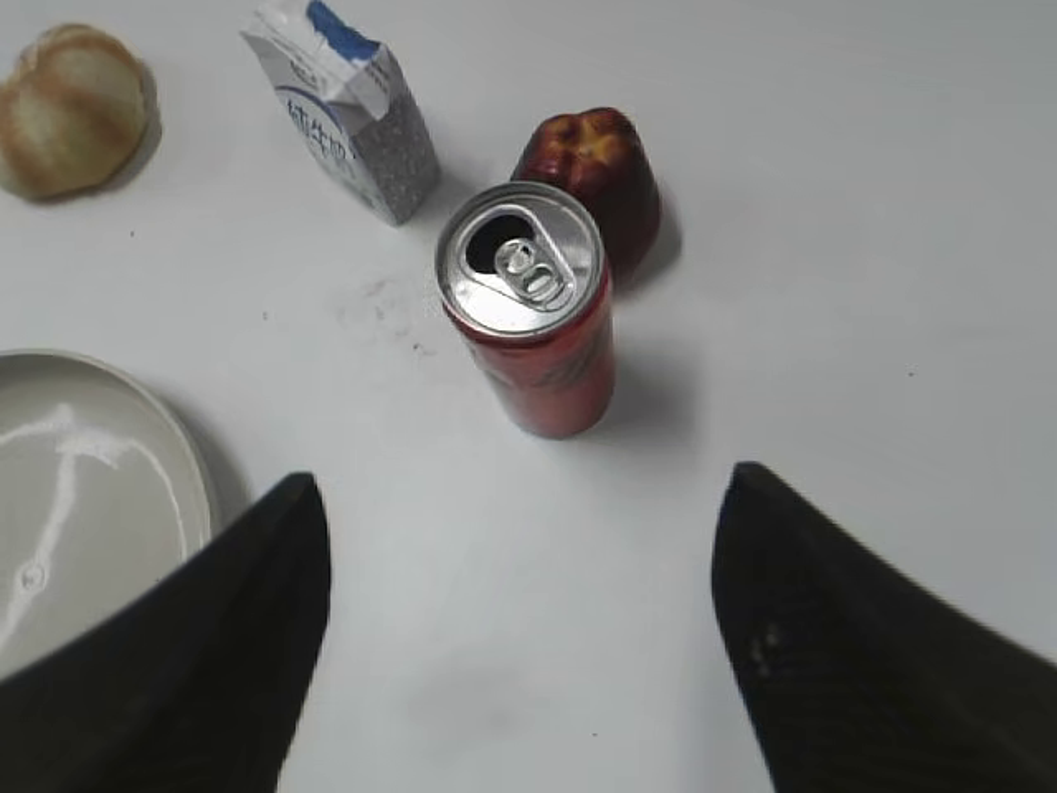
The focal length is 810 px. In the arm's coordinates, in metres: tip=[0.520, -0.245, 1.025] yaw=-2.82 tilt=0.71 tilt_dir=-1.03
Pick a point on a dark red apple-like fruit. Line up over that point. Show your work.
Dark red apple-like fruit: pixel (588, 156)
Going straight down, the gripper lands at: (615, 567)
Gap right in the picture ~ -0.001 m
Gap up in the picture ~ 0.163 m
Picture right, in the arm's axes = (cos(yaw), sin(yaw)) = (cos(-2.82), sin(-2.82)) = (-0.949, -0.316)
Picture up, in the arm's axes = (-sin(yaw), cos(yaw)) = (0.316, -0.949)
Move = gap right * picture right + gap up * picture up = -0.001 * (-0.949, -0.316) + 0.163 * (0.316, -0.949) = (0.052, -0.154) m
New position = tip + move = (0.520, -0.245) + (0.052, -0.154) = (0.572, -0.399) m
Distance to move = sqrt(0.052**2 + (-0.154)**2) = 0.163 m
Lined up before the move (within 0.02 m)? 0.163 >= 0.02, so no
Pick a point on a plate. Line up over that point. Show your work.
Plate: pixel (104, 486)
Going straight down, the gripper lands at: (615, 567)
Gap right in the picture ~ -0.236 m
Gap up in the picture ~ 0.041 m
Picture right, in the arm's axes = (cos(yaw), sin(yaw)) = (cos(-2.82), sin(-2.82)) = (-0.949, -0.316)
Picture up, in the arm's axes = (-sin(yaw), cos(yaw)) = (0.316, -0.949)
Move = gap right * picture right + gap up * picture up = -0.236 * (-0.949, -0.316) + 0.041 * (0.316, -0.949) = (0.237, 0.036) m
New position = tip + move = (0.520, -0.245) + (0.237, 0.036) = (0.757, -0.209) m
Distance to move = sqrt(0.237**2 + 0.036**2) = 0.240 m
Lined up before the move (within 0.02 m)? 0.240 >= 0.02, so no
